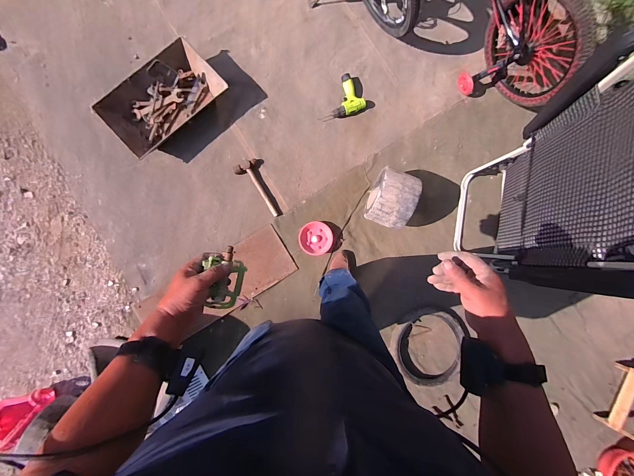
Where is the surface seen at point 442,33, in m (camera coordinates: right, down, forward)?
(0.668, -1.083, 1.442)

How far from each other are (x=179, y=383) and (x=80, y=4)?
1.84m

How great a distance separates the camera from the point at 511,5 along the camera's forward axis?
1.13 metres

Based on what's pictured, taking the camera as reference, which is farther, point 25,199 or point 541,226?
point 25,199

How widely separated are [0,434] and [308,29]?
92.21 inches

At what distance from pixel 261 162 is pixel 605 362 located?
1927 mm

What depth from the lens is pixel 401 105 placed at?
4.592ft

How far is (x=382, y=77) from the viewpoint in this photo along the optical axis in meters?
1.41

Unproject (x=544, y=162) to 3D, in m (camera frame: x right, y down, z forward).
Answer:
(0.786, -0.260, 0.940)

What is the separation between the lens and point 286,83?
137.9 cm

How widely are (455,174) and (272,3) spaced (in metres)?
1.28

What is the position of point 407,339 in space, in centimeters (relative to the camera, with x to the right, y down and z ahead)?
(43.1, 48.3, 130.2)

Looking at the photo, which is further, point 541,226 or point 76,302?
point 76,302

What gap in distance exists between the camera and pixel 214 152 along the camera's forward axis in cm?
136.6

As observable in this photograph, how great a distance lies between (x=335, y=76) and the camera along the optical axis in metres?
1.39

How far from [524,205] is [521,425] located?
0.90 meters

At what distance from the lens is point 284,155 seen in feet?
4.51

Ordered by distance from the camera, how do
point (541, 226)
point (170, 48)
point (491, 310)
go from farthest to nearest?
point (170, 48)
point (541, 226)
point (491, 310)

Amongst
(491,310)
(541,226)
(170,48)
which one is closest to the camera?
(491,310)

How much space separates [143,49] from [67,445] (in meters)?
1.66

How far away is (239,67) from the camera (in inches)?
53.55

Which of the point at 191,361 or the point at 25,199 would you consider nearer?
the point at 191,361

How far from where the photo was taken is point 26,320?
1.30 metres
